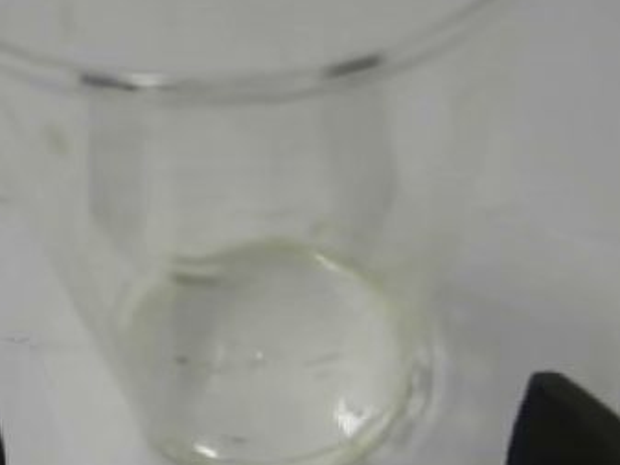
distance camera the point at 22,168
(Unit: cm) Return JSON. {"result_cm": 19.5}
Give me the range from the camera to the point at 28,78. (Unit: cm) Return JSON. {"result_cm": 21.5}
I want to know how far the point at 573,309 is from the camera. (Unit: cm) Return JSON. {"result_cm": 17.2}
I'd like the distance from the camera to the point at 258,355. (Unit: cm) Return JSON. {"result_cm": 16.4}
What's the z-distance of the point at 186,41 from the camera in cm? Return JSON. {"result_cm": 22.4}
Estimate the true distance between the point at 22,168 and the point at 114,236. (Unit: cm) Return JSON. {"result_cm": 3.0}
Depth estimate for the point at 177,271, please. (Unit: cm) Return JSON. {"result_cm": 17.7}
